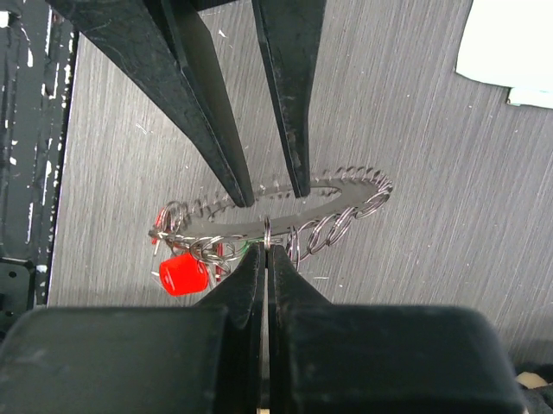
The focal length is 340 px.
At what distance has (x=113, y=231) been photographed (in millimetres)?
322

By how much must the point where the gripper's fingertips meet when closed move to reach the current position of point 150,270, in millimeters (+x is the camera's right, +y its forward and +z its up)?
(-118, 186, -41)

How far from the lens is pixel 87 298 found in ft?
1.091

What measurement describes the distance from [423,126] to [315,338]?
1.183 ft

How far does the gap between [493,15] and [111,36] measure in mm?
382

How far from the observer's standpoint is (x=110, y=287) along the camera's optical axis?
0.333 metres

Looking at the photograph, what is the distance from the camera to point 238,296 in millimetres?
88

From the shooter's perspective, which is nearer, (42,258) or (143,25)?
(143,25)

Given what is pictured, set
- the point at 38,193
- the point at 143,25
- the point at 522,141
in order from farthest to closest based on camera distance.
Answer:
1. the point at 522,141
2. the point at 38,193
3. the point at 143,25

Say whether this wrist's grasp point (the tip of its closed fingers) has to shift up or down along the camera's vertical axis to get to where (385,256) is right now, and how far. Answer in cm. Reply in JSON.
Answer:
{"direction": "down", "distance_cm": 3.2}

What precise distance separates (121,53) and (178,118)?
0.073ft

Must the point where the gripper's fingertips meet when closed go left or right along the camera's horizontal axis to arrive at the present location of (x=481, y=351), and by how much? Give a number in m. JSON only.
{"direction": "right", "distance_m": 0.022}

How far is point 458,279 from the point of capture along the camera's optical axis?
39.1 cm

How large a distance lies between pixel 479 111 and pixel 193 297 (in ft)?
1.163

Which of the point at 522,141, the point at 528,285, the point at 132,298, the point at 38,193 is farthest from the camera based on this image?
the point at 528,285

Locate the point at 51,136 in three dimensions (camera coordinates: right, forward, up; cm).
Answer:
(-19.4, 29.6, 6.5)

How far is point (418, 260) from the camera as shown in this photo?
378 millimetres

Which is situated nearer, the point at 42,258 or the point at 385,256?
the point at 42,258

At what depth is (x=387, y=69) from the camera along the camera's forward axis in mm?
327

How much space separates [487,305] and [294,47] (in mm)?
435

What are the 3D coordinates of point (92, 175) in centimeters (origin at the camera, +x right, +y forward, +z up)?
(-16.4, 30.8, 3.2)

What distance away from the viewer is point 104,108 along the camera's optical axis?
29.8cm

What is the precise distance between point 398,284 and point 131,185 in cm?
30.0

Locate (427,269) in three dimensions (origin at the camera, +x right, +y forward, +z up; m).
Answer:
(0.176, 0.382, -0.066)

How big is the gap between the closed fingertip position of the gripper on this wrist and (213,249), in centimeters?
4.1

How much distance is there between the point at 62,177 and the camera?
1.000 ft

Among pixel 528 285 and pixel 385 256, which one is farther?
pixel 528 285
